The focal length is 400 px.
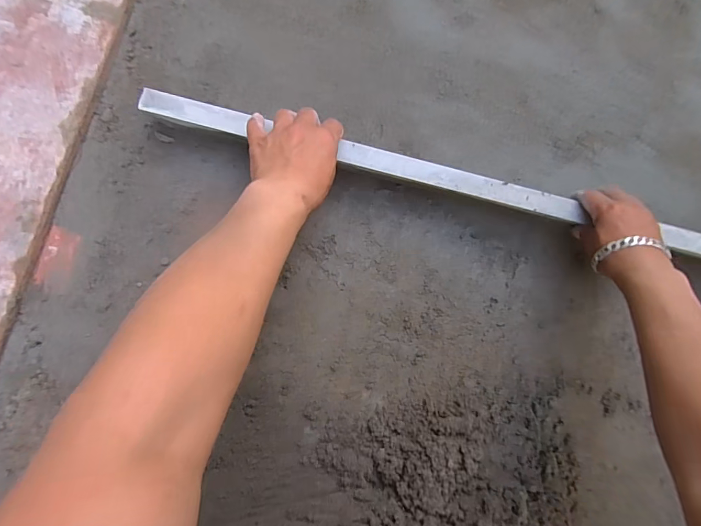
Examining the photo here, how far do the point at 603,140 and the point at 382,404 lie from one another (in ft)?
1.589

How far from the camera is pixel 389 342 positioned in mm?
506

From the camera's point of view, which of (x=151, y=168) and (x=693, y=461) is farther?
(x=151, y=168)

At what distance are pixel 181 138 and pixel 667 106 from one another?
679mm

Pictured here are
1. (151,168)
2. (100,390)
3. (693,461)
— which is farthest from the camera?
(151,168)

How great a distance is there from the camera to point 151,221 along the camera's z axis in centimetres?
50.7

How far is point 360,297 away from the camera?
51.0 cm

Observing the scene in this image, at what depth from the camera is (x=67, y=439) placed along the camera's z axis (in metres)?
0.187

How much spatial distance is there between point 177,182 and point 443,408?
43.4cm

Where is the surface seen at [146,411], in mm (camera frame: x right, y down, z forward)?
(-99, 73, 205)

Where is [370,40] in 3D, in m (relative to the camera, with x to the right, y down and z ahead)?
(0.030, -0.303, 0.545)

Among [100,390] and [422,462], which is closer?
[100,390]

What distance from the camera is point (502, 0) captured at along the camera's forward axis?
559mm

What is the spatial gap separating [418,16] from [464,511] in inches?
24.97

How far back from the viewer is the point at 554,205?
0.470m

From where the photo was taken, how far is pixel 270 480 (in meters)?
0.484

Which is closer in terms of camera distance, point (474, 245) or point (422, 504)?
point (422, 504)

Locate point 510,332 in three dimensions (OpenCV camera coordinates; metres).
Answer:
(0.215, 0.093, 0.519)

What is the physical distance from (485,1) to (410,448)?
1.999 ft

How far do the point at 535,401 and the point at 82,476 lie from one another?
1.645ft

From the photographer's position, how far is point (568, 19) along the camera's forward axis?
567mm

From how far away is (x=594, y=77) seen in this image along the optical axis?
1.839ft

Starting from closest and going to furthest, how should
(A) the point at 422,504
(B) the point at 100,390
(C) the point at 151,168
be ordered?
(B) the point at 100,390 < (A) the point at 422,504 < (C) the point at 151,168
